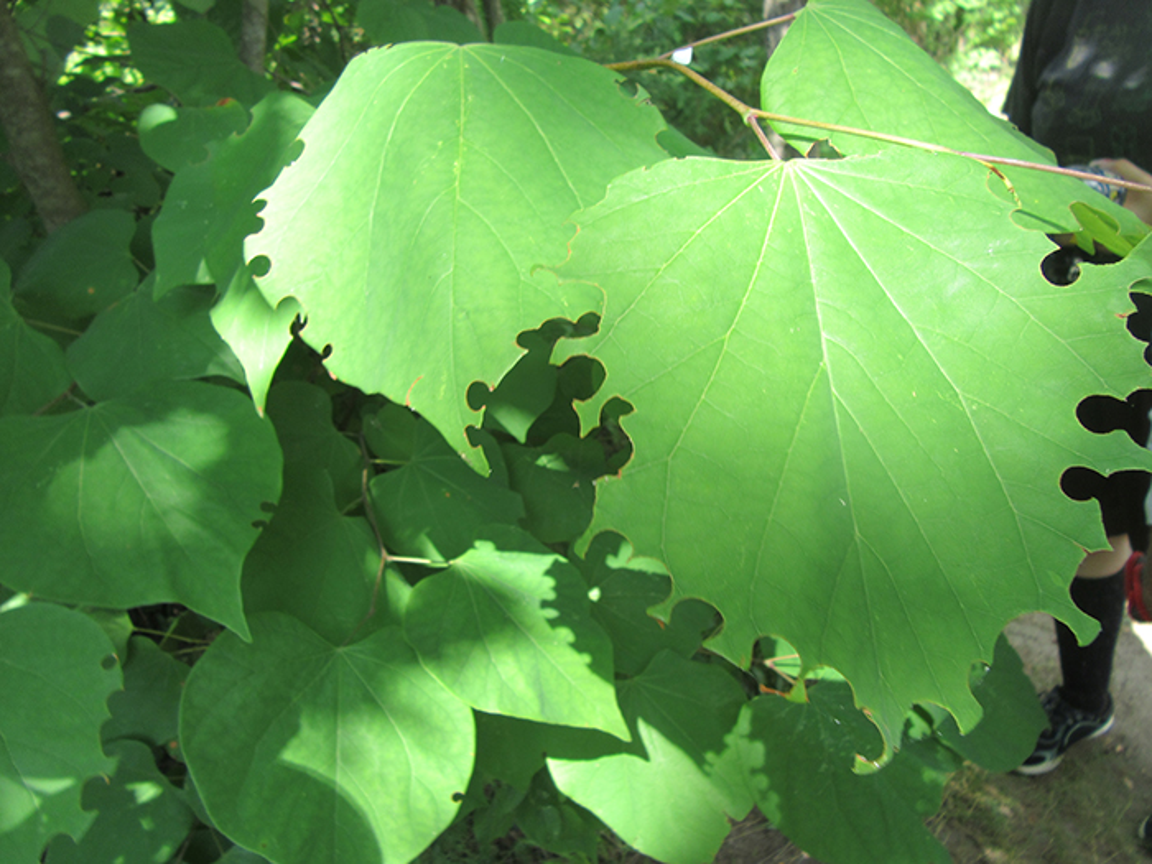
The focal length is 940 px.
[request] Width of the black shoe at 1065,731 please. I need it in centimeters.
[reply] 10 centimeters
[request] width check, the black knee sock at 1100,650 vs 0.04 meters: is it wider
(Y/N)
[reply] Y
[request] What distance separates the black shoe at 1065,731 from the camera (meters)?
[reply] 1.74 meters
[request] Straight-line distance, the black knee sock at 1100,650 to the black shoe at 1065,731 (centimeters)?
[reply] 18 centimeters
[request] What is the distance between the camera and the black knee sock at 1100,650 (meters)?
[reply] 1.68 meters
